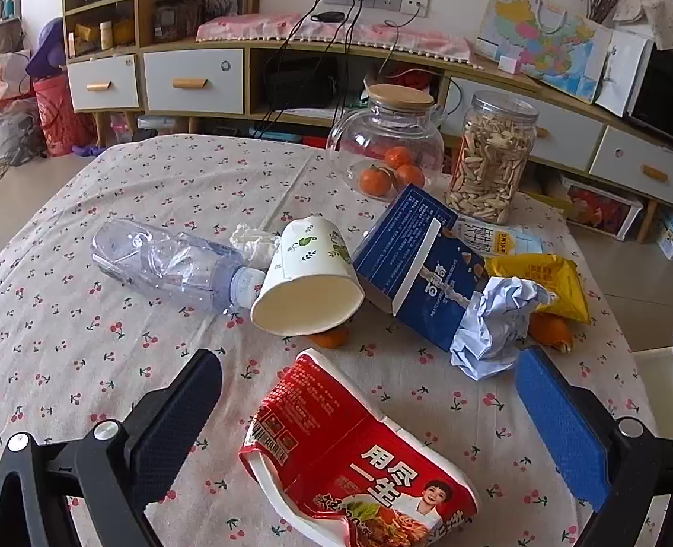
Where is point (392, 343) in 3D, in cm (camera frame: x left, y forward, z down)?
(-4.4, 29.0, 5.7)

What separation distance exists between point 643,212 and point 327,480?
1.35 metres

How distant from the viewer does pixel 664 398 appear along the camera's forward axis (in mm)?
364

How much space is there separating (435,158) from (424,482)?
0.37m

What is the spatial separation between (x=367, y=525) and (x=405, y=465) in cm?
4.4

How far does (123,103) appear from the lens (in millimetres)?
980

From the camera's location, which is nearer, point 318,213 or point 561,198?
point 318,213

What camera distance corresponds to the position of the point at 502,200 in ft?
1.34

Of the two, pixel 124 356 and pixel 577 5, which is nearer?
pixel 124 356

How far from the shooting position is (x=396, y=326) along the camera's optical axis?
0.998ft

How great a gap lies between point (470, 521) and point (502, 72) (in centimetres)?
99.4

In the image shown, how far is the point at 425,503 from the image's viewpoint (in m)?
0.16

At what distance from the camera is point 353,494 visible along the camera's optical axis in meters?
0.17

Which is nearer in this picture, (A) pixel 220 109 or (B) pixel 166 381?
(B) pixel 166 381

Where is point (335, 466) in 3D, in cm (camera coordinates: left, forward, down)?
(0.3, 18.3, 10.7)

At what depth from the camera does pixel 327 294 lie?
0.24m

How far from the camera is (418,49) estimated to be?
2.576 feet

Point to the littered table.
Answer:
[50,310]
